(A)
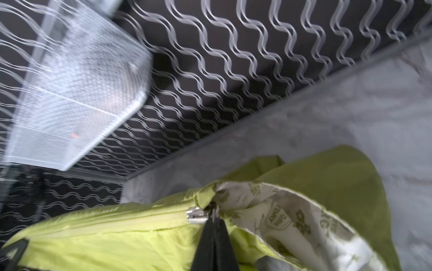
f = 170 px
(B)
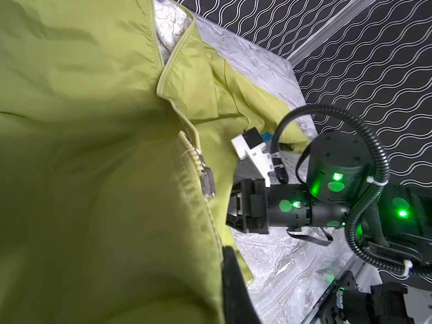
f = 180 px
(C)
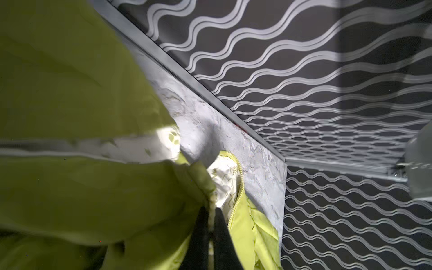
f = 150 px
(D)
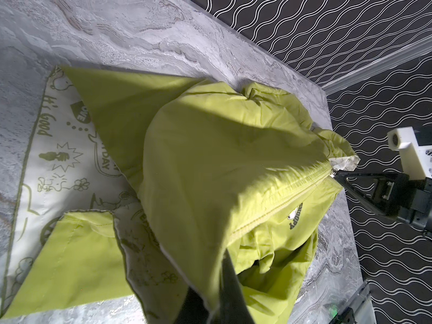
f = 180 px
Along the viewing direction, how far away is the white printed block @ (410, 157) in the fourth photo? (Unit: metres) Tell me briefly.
Somewhere near 0.281 m.
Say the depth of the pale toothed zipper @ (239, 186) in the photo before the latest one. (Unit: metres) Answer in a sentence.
I'd say 0.276 m.
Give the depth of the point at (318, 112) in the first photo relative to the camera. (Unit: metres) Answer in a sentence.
It's 0.375 m away.
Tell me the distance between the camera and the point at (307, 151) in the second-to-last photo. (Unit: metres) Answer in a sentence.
It's roughly 0.625 m from the lens.
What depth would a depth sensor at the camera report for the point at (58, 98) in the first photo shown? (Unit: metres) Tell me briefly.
0.218 m or so.
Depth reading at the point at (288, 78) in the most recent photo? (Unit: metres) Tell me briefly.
Maybe 0.594 m.
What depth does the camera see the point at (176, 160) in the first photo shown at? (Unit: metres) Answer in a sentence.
I'd say 0.647 m.
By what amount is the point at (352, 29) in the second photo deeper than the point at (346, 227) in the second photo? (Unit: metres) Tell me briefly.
0.409 m farther.
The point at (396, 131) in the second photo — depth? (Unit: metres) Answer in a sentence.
That's 0.542 m.
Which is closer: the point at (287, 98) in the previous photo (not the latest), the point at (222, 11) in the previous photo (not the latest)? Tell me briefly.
The point at (222, 11) in the previous photo (not the latest).
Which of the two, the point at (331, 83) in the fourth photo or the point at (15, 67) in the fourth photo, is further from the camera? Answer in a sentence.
It's the point at (331, 83) in the fourth photo.
